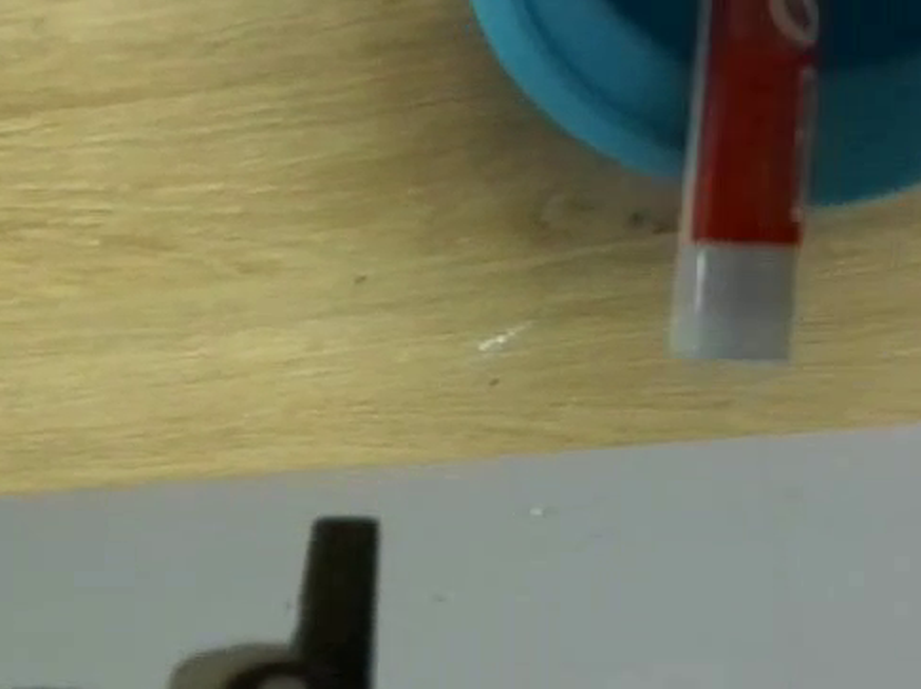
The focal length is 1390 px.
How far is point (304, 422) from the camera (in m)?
0.389
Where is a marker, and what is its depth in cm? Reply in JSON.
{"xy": [754, 69], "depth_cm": 19.4}
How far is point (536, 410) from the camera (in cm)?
38.1
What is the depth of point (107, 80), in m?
0.291
